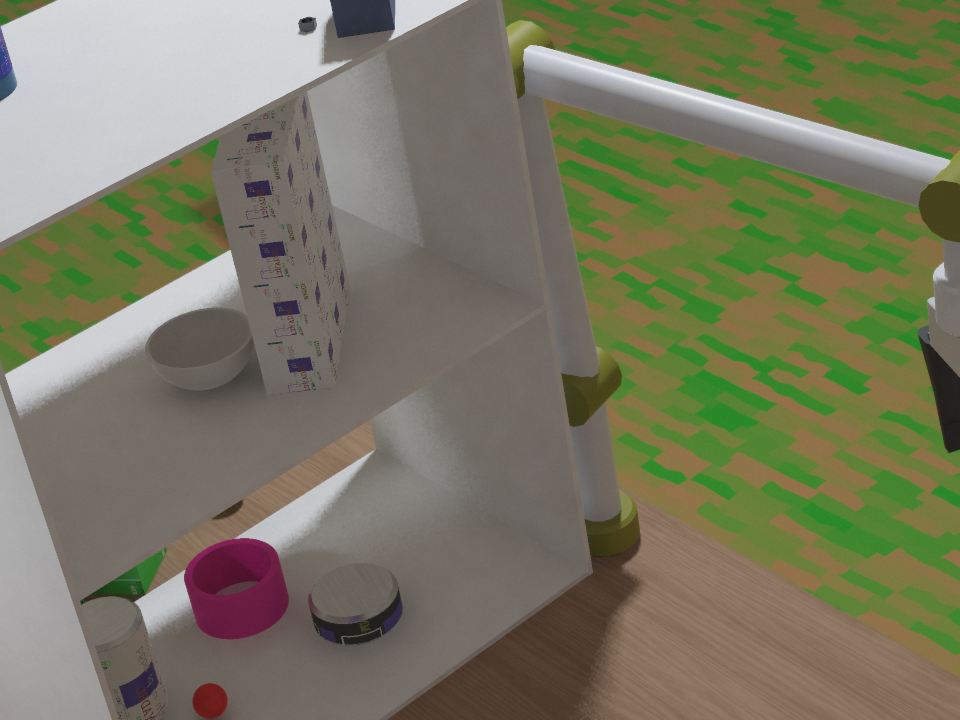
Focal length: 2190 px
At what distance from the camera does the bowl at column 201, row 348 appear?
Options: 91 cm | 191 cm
191 cm
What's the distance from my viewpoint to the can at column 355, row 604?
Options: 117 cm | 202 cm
202 cm
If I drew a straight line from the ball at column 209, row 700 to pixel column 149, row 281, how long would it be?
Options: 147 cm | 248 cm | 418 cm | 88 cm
248 cm
